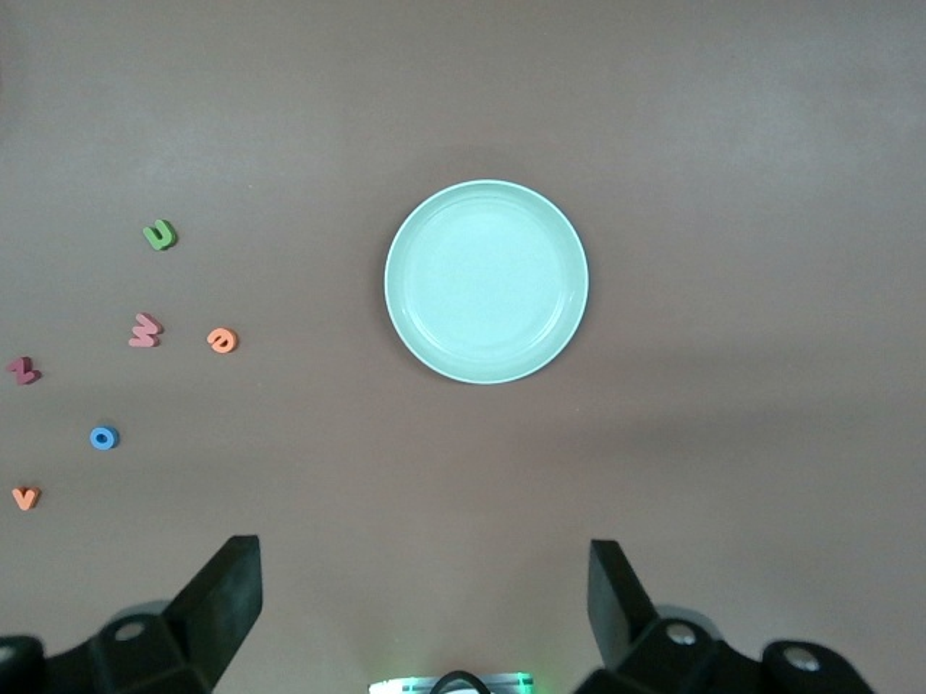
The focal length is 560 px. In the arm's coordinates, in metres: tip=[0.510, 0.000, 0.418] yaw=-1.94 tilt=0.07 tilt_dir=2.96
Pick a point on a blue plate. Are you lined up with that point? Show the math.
Blue plate: pixel (486, 268)
Where the gripper would land: (447, 335)
Error right in the image ≈ 0.041 m
Error up in the image ≈ 0.067 m
Image right, in the arm's axes = (cos(yaw), sin(yaw)) = (cos(-1.94), sin(-1.94)) = (-0.361, -0.933)
Image up, in the arm's axes = (-sin(yaw), cos(yaw)) = (0.933, -0.361)
Move = error right * image right + error up * image up = 0.041 * (-0.361, -0.933) + 0.067 * (0.933, -0.361) = (0.048, -0.062) m
Goal = tip + move = (0.510, 0.000) + (0.048, -0.062) = (0.558, -0.062) m
Distance to move = sqrt(0.048^2 + (-0.062)^2) = 0.078 m
Lined up (within 0.02 m)? 0.078 >= 0.02, so no
